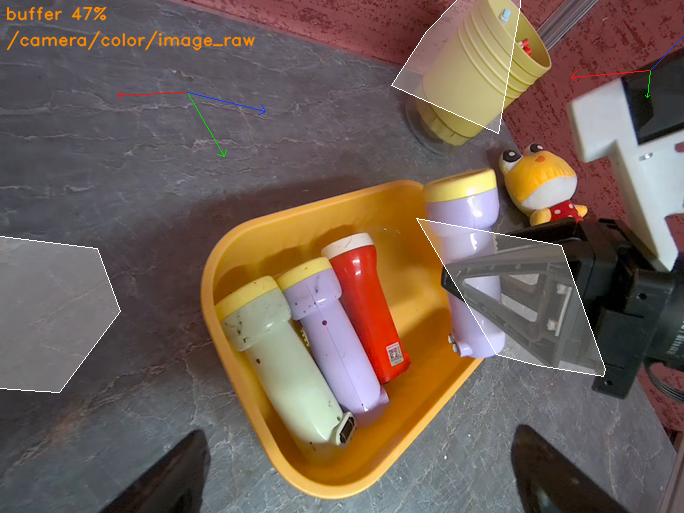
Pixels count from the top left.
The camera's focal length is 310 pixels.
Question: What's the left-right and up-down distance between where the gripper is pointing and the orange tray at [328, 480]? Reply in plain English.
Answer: 1.8 cm to the left and 8.7 cm down.

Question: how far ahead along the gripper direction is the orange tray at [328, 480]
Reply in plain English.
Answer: About 4.0 cm along the axis.

